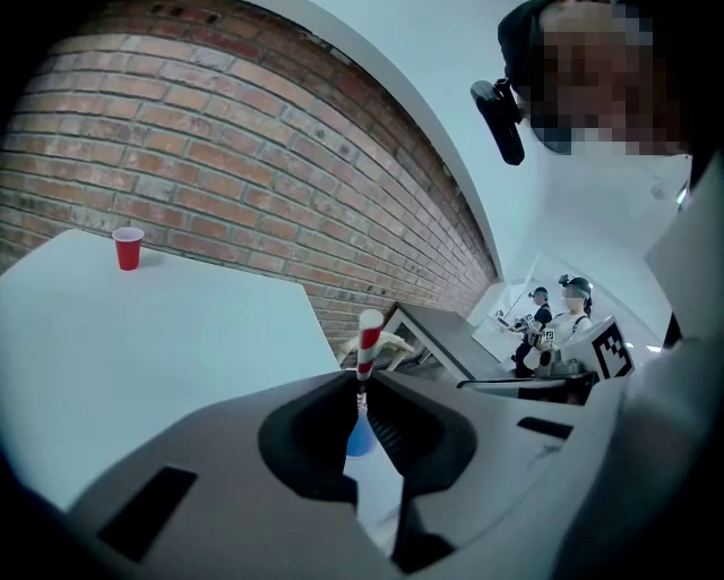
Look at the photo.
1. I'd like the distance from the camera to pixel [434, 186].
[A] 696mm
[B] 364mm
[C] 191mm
A
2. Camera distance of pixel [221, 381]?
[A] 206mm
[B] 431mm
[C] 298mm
A
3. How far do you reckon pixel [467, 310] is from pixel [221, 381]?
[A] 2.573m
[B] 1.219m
A
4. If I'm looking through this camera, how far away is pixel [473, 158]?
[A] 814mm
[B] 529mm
B
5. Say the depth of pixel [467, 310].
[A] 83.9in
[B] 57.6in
A
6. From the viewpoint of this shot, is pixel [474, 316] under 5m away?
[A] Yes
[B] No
A
